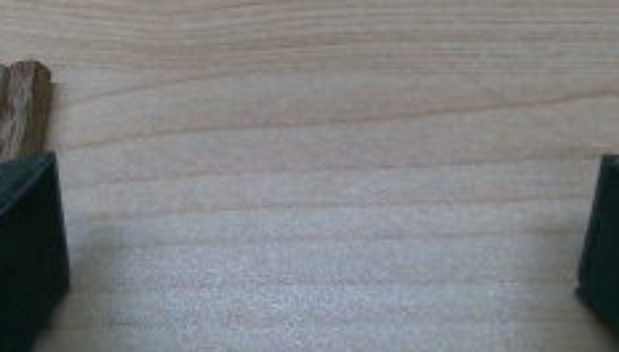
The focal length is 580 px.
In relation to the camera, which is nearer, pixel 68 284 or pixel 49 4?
pixel 68 284

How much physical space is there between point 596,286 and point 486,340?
1.9 centimetres

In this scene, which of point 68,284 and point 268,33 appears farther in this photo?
point 268,33

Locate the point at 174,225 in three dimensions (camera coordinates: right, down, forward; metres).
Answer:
(-0.024, 0.009, 0.103)

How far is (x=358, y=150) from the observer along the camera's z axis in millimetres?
112

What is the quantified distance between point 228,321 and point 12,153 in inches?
1.93

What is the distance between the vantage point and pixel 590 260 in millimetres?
93

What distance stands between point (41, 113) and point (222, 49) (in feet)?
0.13

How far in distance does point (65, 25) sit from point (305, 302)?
0.255 ft

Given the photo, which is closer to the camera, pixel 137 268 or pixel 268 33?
pixel 137 268

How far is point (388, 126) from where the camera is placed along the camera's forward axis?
11.5 cm

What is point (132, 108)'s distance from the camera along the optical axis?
113 mm

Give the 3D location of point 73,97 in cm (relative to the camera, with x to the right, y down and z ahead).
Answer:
(-4.8, -1.6, 11.3)

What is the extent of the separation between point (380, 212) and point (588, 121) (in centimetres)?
4.7

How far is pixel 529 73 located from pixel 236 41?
6.2 centimetres

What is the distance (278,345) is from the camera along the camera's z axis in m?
0.10

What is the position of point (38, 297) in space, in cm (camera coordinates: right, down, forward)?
(-3.7, 1.6, 7.7)

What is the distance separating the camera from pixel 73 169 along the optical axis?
107 mm

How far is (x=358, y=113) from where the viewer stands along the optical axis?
11.5 cm

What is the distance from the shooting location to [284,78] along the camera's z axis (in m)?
0.12

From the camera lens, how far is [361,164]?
0.11 m
